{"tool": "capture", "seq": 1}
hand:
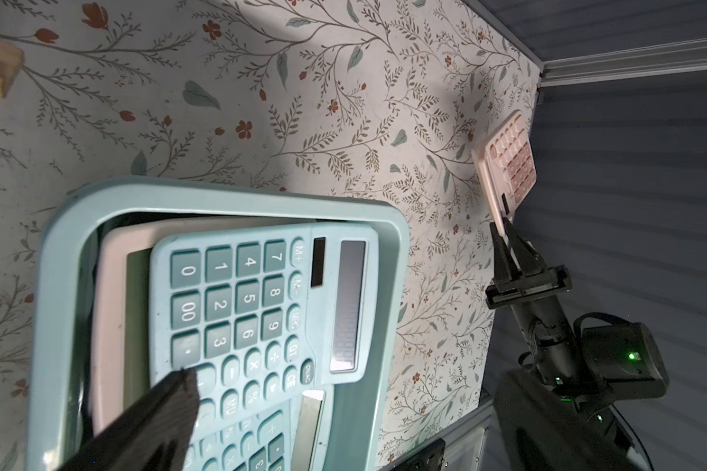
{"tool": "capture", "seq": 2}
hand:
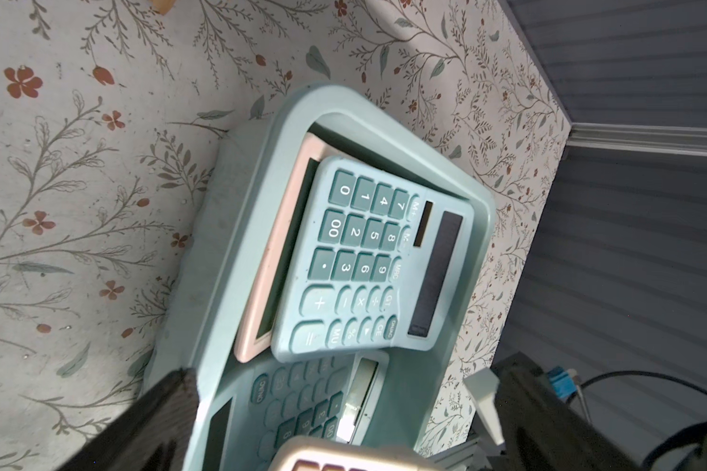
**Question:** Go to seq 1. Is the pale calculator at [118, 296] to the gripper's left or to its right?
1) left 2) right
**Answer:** 1) left

